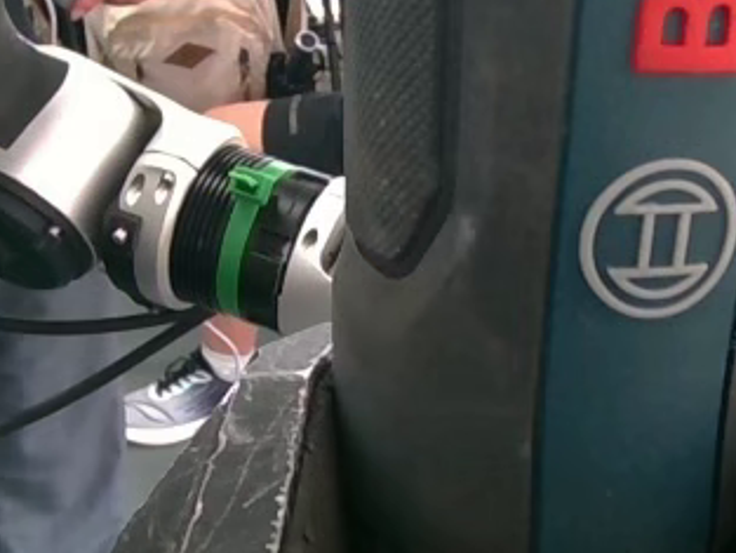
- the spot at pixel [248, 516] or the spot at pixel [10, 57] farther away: the spot at pixel [10, 57]
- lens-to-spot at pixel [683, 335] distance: 0.062 metres
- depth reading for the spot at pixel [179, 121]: 0.312 metres
